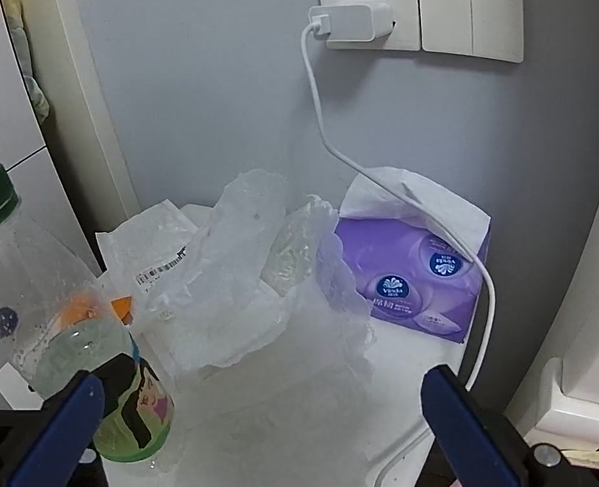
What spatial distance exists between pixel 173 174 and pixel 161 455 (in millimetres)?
385

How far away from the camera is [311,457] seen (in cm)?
24.1

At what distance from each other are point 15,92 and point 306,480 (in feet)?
1.83

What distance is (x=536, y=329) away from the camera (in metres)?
0.39

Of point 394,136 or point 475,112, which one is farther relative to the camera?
point 394,136

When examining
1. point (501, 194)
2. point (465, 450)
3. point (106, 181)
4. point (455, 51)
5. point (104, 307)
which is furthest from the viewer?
point (106, 181)

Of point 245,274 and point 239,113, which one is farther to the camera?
point 239,113

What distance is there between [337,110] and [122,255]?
292mm

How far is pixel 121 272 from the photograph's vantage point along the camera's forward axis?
0.42m

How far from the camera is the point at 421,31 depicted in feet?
0.89

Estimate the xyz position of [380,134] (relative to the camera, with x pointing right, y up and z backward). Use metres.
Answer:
(0.077, 0.101, -0.354)

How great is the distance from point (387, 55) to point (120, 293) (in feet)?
1.18

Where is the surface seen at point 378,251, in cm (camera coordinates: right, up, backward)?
(6.4, -0.6, -31.5)

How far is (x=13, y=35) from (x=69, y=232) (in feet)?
1.05

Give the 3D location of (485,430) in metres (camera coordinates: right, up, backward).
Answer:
(0.044, -0.041, -0.075)

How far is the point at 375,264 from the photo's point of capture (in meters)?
0.31

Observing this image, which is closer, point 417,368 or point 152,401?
point 152,401

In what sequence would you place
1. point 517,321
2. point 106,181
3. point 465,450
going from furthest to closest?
1. point 106,181
2. point 517,321
3. point 465,450

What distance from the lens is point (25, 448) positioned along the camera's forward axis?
0.192 feet

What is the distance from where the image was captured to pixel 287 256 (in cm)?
35.9

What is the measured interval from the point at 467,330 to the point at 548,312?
0.16m

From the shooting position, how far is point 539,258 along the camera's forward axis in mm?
342

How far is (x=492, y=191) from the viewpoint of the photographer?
1.082ft
